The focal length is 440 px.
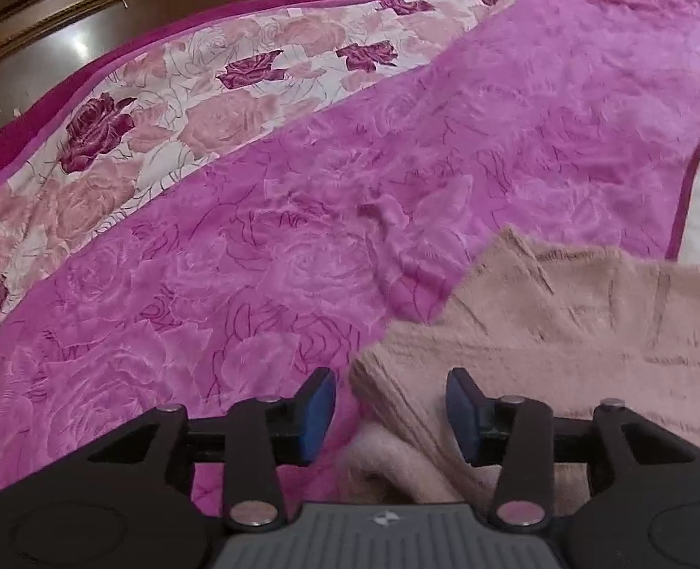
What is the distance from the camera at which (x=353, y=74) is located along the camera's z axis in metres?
0.536

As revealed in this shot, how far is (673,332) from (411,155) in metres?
0.246

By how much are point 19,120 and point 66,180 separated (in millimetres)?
145

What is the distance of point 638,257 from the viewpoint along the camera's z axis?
22.1cm

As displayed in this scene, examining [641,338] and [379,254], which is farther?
[379,254]

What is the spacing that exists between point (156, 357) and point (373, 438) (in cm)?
17.9

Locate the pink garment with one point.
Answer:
[632,354]

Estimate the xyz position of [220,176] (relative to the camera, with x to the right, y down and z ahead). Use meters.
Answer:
(-0.125, -0.102, 0.413)

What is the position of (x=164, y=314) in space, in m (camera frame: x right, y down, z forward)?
(-0.124, 0.021, 0.284)

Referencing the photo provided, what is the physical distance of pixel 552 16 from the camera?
0.631 m

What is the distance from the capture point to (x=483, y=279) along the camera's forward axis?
0.214 metres

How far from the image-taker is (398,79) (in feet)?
1.704

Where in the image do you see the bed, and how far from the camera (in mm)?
(390, 185), 339 mm

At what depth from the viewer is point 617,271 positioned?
21.7 cm

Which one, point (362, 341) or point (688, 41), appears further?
point (688, 41)

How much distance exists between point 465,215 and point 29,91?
29.30 inches

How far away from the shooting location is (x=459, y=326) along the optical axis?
7.84 inches

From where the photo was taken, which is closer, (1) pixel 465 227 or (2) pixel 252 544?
(2) pixel 252 544

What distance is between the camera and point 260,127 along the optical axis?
1.539 feet
